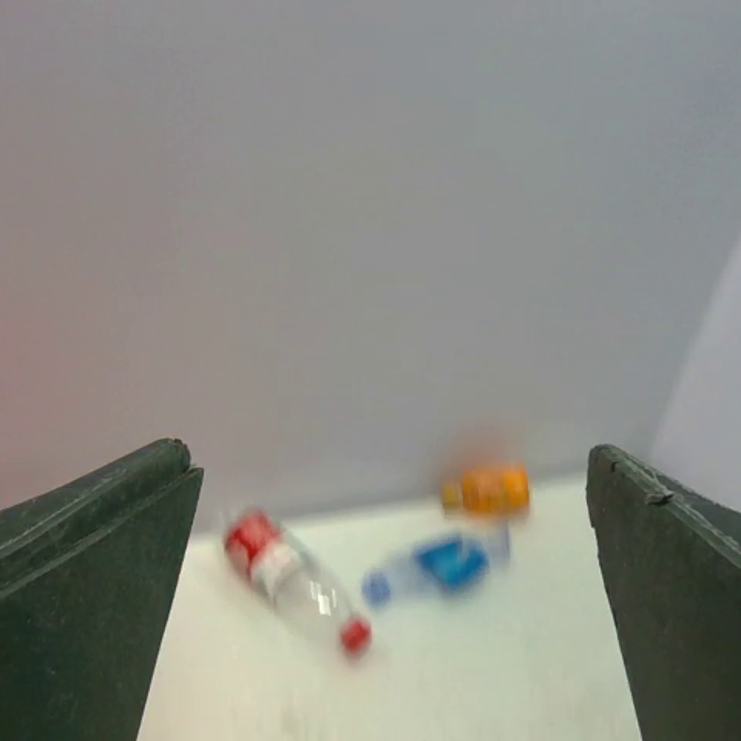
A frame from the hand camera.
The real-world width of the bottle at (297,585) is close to 0.067 m.
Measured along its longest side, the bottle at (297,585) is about 0.203 m.
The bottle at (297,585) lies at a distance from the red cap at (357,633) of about 0.084 m.
